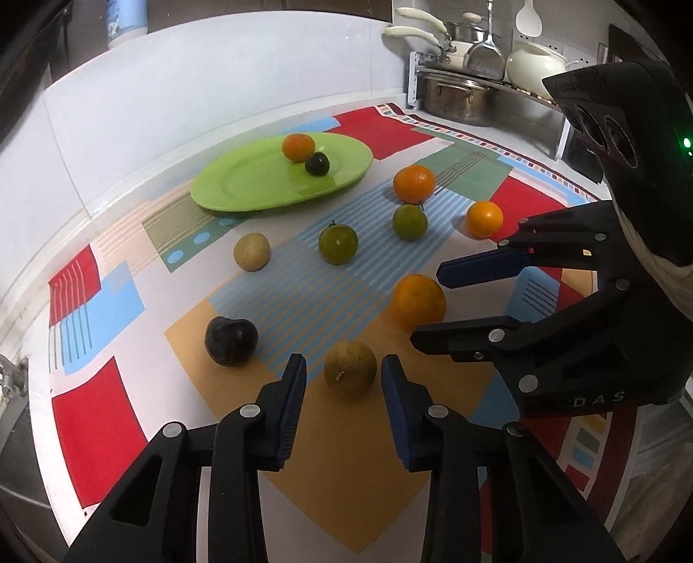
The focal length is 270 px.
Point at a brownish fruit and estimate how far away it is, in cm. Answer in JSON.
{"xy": [349, 375], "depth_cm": 11.6}
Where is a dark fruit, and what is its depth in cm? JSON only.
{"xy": [317, 164], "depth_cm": 26.2}
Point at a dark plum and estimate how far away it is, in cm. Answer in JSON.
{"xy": [230, 340], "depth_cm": 13.0}
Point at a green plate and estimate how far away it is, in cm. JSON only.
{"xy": [241, 182], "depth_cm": 28.0}
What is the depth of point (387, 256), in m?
0.196
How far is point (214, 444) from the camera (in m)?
0.060
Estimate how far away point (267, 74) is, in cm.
29.8
